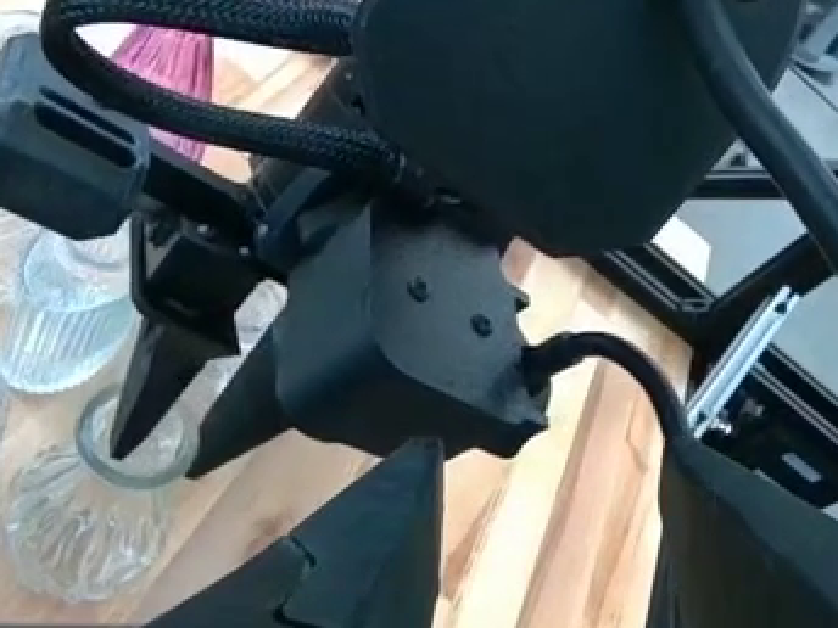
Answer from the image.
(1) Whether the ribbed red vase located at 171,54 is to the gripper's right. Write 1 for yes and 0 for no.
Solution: 0
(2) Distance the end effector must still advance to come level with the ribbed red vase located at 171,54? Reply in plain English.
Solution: Looking down the gripper's axis, the fingertips are behind the ribbed red vase located at 171,54 by 12.5 inches.
